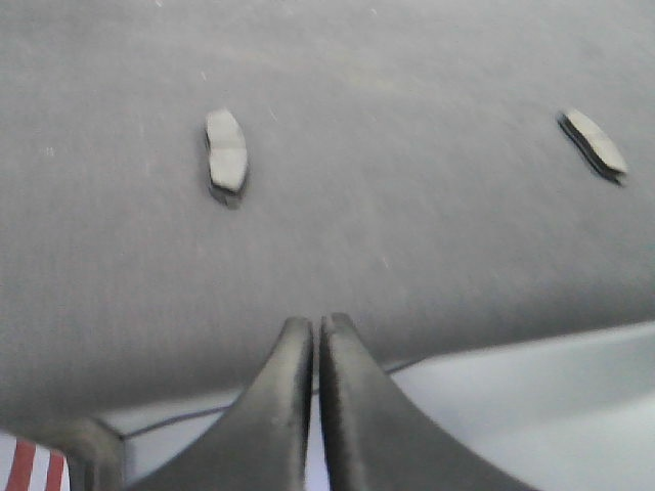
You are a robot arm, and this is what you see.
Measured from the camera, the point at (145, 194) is 41.8 cm away.
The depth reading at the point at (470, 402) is 124.1 cm.
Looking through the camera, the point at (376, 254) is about 42.5 cm away.
